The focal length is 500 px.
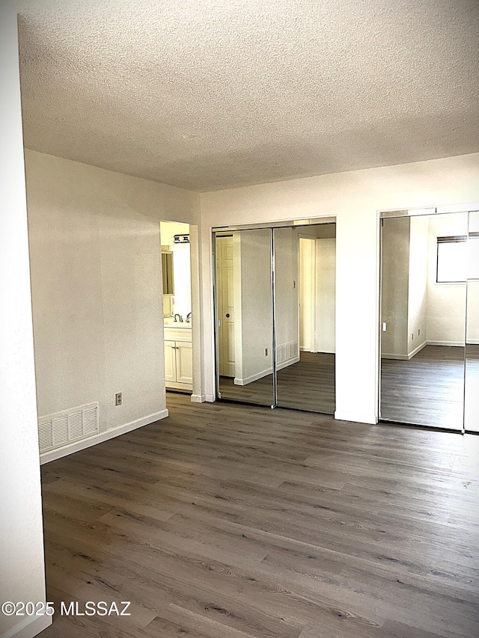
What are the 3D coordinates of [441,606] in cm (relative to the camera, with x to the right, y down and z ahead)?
(94, 134, 233)

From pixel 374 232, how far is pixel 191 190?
2.19 meters

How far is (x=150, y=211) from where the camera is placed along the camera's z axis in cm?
530

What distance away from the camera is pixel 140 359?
5203 millimetres

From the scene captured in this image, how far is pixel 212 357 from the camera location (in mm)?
6152

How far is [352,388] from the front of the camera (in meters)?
5.23

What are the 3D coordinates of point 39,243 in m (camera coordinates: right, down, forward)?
(-1.65, -0.62, 4.12)

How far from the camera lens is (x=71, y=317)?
14.5ft

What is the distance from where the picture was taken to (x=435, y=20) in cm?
206

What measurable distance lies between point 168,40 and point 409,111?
5.70 feet

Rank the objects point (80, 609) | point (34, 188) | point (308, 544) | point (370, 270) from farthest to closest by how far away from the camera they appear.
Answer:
point (370, 270), point (34, 188), point (308, 544), point (80, 609)

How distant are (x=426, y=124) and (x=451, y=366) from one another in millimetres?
2352

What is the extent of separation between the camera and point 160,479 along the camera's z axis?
3.86 meters

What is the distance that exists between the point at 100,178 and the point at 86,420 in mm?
2261

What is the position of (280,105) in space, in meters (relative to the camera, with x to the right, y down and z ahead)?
(0.25, -1.31, 3.07)

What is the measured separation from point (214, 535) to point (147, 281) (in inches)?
116

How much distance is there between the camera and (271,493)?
3.57m

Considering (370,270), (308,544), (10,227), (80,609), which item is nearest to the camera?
(10,227)

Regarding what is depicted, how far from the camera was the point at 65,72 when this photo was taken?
2.52m

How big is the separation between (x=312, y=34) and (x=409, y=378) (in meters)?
3.69

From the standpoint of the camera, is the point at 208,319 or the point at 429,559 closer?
the point at 429,559

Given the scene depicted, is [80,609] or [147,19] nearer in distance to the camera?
[147,19]

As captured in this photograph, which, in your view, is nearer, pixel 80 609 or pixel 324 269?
pixel 80 609
